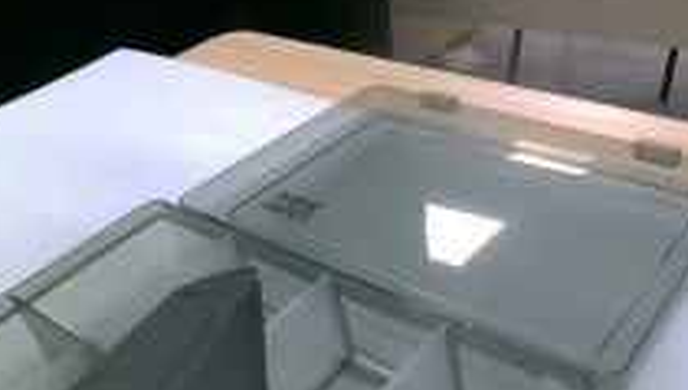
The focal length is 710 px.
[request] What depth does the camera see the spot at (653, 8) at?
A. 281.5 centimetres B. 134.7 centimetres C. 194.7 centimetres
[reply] B
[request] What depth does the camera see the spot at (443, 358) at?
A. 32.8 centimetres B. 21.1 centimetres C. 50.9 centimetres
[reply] B
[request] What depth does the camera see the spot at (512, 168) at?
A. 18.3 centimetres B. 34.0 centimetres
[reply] B
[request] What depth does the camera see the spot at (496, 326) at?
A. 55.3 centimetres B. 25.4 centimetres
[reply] B
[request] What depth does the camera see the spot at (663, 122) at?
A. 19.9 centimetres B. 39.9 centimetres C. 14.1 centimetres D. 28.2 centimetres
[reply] B
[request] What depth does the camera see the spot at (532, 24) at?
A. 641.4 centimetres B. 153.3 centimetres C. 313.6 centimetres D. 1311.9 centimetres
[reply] B
